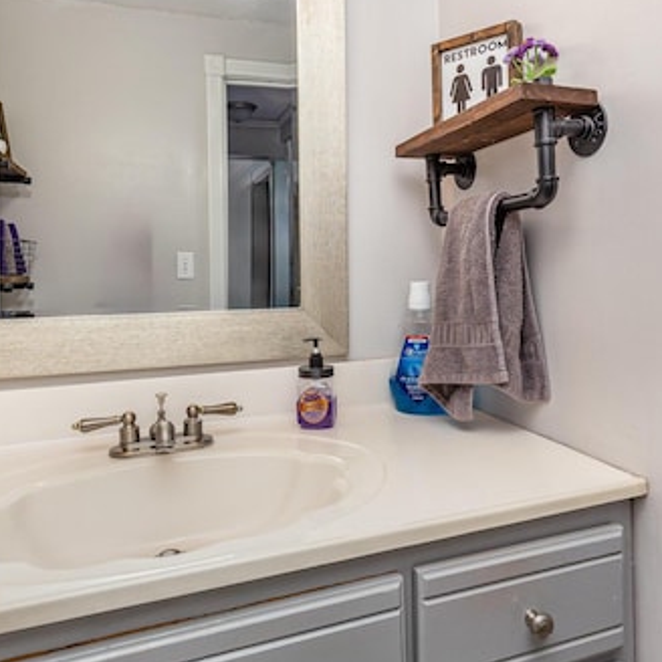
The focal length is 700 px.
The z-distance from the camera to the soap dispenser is 43.7 inches.
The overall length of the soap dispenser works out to 5.5 inches.
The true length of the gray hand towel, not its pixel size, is 12.7 inches.
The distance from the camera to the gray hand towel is 40.0 inches.
